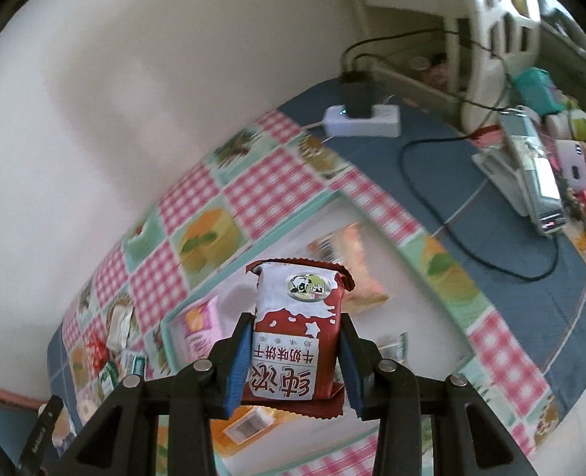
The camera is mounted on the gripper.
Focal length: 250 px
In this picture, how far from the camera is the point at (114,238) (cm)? The distance between the lens and the point at (114,238) is 44.5 cm.
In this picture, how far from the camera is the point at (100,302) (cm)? The distance between the lens and the point at (100,302) is 38.8 cm.
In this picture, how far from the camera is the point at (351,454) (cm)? The distance between the lens and the point at (351,454) is 16.4 cm.
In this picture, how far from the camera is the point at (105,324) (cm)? The distance between the lens and the point at (105,324) is 36.6 cm.
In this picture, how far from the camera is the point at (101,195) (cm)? The distance between the lens and the point at (101,195) is 37.4 cm.
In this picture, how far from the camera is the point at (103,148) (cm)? The distance between the lens and the point at (103,148) is 32.4 cm.
